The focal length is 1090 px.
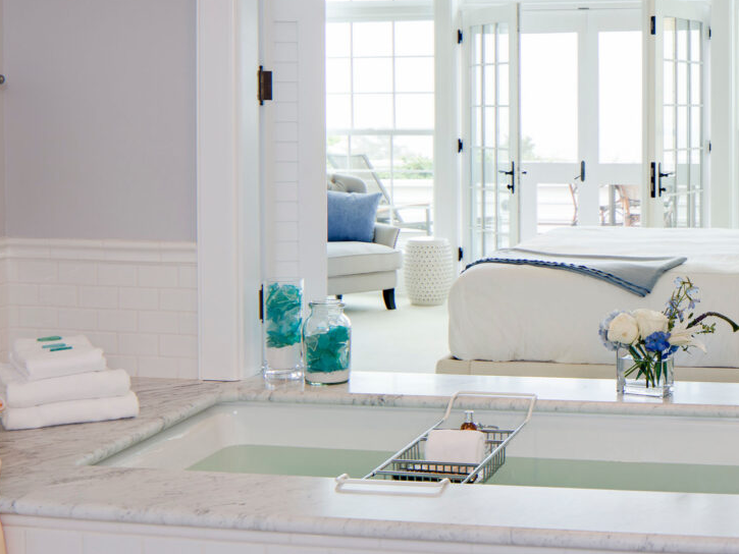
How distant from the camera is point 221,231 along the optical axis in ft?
9.42

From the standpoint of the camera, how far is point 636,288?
4155 millimetres

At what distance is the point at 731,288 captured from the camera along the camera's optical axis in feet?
13.6

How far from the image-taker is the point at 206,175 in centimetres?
286

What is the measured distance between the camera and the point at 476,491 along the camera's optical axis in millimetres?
1933

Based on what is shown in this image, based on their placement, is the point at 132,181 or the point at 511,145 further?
the point at 511,145

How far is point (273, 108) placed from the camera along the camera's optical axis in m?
3.03

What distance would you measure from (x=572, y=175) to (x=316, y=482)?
6216 mm

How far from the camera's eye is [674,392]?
2.60 metres

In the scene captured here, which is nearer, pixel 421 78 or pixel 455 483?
pixel 455 483

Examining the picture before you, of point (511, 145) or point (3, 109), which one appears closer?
point (3, 109)

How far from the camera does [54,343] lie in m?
2.64

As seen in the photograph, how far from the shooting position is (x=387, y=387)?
2.77m

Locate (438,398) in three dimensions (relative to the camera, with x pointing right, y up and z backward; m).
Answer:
(0.17, -0.29, -2.62)

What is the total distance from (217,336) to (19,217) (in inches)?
26.8

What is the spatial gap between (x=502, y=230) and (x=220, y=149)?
17.5 feet

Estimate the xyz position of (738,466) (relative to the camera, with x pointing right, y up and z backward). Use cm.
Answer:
(82, -42, -236)

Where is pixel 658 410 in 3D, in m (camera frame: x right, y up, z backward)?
(0.66, -0.31, -2.45)

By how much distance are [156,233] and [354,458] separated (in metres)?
0.84

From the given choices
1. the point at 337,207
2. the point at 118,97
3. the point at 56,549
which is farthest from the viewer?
the point at 337,207

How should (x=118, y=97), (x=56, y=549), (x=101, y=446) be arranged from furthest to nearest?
(x=118, y=97) → (x=101, y=446) → (x=56, y=549)

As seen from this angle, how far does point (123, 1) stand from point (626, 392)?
1660mm

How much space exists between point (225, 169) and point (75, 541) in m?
1.17
